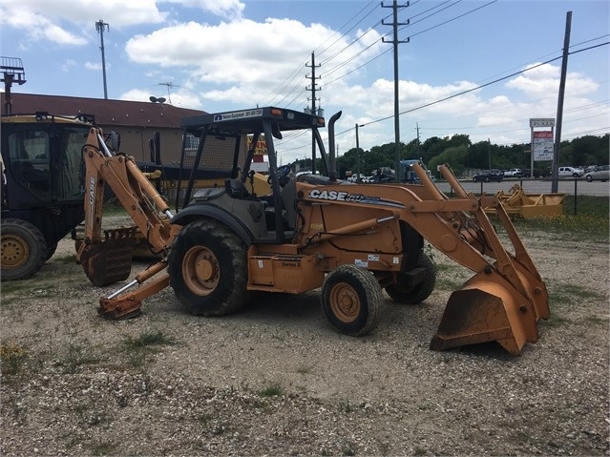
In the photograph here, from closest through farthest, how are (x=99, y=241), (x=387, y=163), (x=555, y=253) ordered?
1. (x=99, y=241)
2. (x=555, y=253)
3. (x=387, y=163)

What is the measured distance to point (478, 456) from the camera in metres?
3.42

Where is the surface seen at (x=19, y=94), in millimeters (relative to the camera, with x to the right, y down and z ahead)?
(-19655, -9203, 37062)

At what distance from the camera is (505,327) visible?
16.5ft

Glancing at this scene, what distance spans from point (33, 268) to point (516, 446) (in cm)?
864

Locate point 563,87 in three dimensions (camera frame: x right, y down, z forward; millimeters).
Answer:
(10957, -5984, 22797)

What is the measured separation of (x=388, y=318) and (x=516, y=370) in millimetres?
2019

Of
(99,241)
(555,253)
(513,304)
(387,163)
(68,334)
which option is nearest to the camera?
(513,304)

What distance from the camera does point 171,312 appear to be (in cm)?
720

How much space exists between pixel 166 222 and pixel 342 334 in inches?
139

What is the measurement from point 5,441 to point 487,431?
338 cm

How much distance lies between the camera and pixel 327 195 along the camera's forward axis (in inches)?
252

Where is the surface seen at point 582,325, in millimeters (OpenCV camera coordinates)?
(3175, 1113, 6152)

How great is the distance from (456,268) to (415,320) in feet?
12.5

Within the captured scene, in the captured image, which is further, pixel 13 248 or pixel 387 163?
pixel 387 163

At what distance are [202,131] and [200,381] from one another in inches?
148

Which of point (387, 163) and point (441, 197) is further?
point (387, 163)

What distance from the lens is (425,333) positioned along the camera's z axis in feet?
19.7

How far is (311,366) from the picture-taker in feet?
16.7

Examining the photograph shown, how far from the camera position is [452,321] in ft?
17.5

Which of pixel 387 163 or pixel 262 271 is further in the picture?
pixel 387 163

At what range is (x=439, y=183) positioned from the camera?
33469mm

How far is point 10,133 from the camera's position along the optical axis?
9.83 meters
